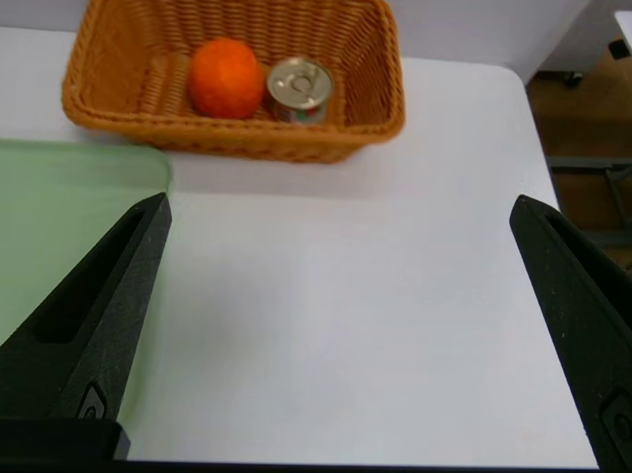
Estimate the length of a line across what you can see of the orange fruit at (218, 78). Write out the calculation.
Real size ≈ 7.1 cm
Edge pixels: (188, 78), (263, 78)
Size in the image = 263 − 188 = 75 px
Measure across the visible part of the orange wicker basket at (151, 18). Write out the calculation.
Real size ≈ 29.3 cm
Edge pixels: (71, 55), (401, 80)
Size in the image = √((401 − 71)² + (80 − 55)²) = 331 px
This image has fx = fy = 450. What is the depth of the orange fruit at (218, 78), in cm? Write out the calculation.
Distance from the camera = focal length × real size ÷ size in the image = 450 × 7.1 ÷ 75 = 42.6 cm
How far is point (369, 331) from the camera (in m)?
0.400
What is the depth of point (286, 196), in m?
0.461
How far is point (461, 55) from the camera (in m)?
0.573
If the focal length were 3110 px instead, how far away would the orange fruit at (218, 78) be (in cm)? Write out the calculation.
Distance from the camera = focal length × real size ÷ size in the image = 3110 × 7.1 ÷ 75 = 294.4 cm
